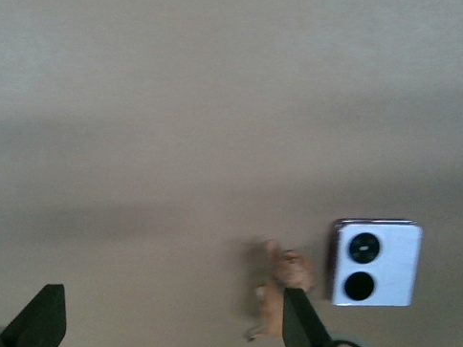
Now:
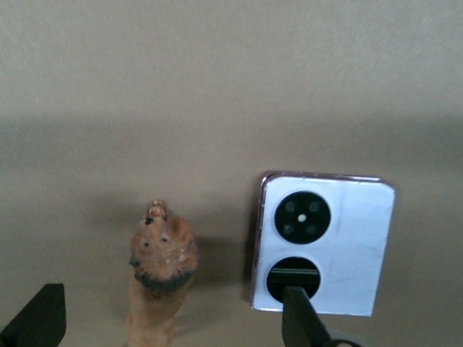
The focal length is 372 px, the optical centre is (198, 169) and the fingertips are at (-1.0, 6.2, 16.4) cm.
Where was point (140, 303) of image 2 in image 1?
[276, 305]
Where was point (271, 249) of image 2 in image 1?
[345, 267]
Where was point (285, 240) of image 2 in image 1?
[353, 261]
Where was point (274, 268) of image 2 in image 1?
[347, 279]
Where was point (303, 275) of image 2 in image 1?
[365, 282]
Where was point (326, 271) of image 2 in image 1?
[379, 279]
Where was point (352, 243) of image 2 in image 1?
[395, 262]
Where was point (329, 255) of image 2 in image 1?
[381, 270]
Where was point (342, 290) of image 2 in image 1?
[389, 290]
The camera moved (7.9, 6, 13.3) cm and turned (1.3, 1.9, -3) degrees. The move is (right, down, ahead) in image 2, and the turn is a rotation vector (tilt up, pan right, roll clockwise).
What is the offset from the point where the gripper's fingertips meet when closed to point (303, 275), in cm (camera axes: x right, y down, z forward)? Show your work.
In image 1: (365, 282)
Lens distortion: too large to triangulate
Depth by eye ≈ 21.3 cm
Right of the camera = (x − centre x) × depth / focal length = (303 − 198) × 21.3 / 372 = 6.0 cm
Down from the camera = (y − centre y) × depth / focal length = (275 − 169) × 21.3 / 372 = 6.1 cm
Offset = (right, down, depth) − fingertips = (6.0, 6.1, 21.3) − (-1.0, 6.2, 16.4) = (7.0, -0.1, 4.9) cm
Would the fingertips close on that exact spot? no
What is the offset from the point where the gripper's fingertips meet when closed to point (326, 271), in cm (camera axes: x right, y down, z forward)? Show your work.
In image 1: (379, 279)
Lens distortion: small, but there's too little parallax to triangulate reliably
Depth by eye ≈ 21.3 cm
Right of the camera = (x − centre x) × depth / focal length = (326 − 198) × 21.3 / 372 = 7.3 cm
Down from the camera = (y − centre y) × depth / focal length = (271 − 169) × 21.3 / 372 = 5.8 cm
Offset = (right, down, depth) − fingertips = (7.3, 5.8, 21.3) − (-1.0, 6.2, 16.4) = (8.3, -0.4, 4.9) cm
Would the fingertips close on that exact spot? no
